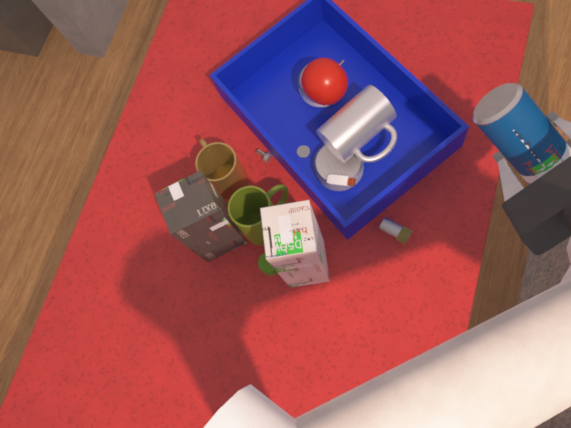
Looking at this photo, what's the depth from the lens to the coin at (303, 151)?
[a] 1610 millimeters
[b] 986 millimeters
b

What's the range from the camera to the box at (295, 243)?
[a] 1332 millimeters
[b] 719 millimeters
b

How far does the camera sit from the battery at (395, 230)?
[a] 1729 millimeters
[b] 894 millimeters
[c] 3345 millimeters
b

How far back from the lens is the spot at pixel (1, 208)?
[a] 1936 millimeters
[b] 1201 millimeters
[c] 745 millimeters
a

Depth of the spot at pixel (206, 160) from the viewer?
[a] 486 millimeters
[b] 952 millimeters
b

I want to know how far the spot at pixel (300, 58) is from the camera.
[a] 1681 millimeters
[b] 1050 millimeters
b

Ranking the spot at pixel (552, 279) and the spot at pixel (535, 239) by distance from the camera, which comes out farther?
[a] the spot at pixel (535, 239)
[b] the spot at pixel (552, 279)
b

